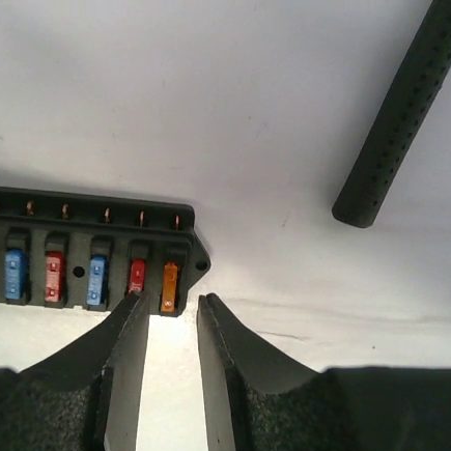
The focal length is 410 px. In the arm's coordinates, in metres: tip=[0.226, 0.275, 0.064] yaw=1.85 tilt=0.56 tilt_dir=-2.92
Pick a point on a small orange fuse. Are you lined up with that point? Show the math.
Small orange fuse: at (169, 294)
Spot straight below the gripper: (165, 268)
Error right in the image ≈ 0.001 m
Error up in the image ≈ -0.013 m
Image right, in the arm's axes = (cos(yaw), sin(yaw)) = (cos(1.85), sin(1.85)) = (-0.276, 0.961)
Image up, in the arm's axes = (-sin(yaw), cos(yaw)) = (-0.961, -0.276)
Move = error right · image right + error up · image up = 0.001 · (-0.276, 0.961) + (-0.013) · (-0.961, -0.276) = (0.012, 0.005) m
New position = tip + move = (0.226, 0.275) + (0.012, 0.005) = (0.238, 0.280) m
Length of the move = √(0.012² + 0.005²) = 0.013 m
Lined up (within 0.02 m)? 0.013 < 0.02, so yes
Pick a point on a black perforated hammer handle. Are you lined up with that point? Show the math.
Black perforated hammer handle: at (439, 38)
Spot straight below the gripper: (165, 268)
Error right in the image ≈ 0.109 m
Error up in the image ≈ 0.093 m
Image right, in the arm's axes = (cos(yaw), sin(yaw)) = (cos(1.85), sin(1.85)) = (-0.276, 0.961)
Image up, in the arm's axes = (-sin(yaw), cos(yaw)) = (-0.961, -0.276)
Move = error right · image right + error up · image up = 0.109 · (-0.276, 0.961) + 0.093 · (-0.961, -0.276) = (-0.119, 0.079) m
New position = tip + move = (0.226, 0.275) + (-0.119, 0.079) = (0.107, 0.354) m
Length of the move = √((-0.119)² + 0.079²) = 0.143 m
Lined up (within 0.02 m)? 0.143 ≥ 0.02, so no
